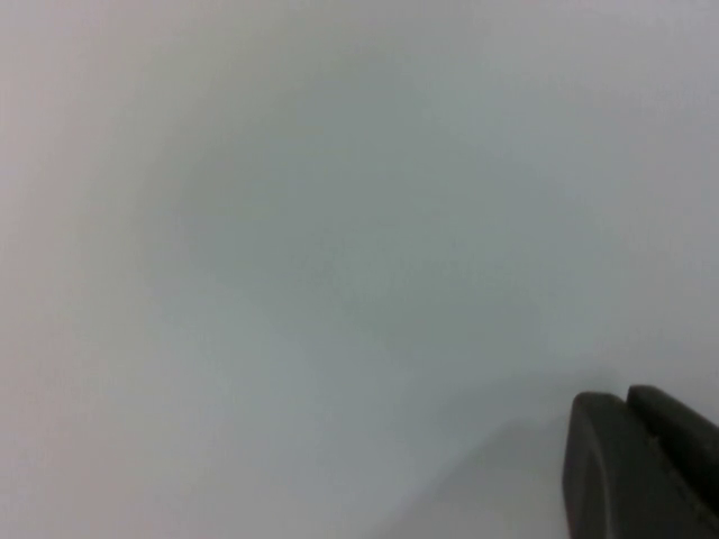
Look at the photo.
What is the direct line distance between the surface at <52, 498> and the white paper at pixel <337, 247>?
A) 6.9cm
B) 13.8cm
A
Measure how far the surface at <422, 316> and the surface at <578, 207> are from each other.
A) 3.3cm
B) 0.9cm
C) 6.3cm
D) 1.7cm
A
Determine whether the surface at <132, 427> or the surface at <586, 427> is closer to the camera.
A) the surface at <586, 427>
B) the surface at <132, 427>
A
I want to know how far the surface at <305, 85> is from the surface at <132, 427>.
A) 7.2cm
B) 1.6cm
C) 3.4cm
A
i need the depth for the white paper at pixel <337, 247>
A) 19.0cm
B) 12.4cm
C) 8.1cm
B
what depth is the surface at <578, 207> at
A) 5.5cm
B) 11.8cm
B
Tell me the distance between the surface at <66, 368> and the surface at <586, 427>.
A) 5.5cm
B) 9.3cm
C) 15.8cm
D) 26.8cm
B
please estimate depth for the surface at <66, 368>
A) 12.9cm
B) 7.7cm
A
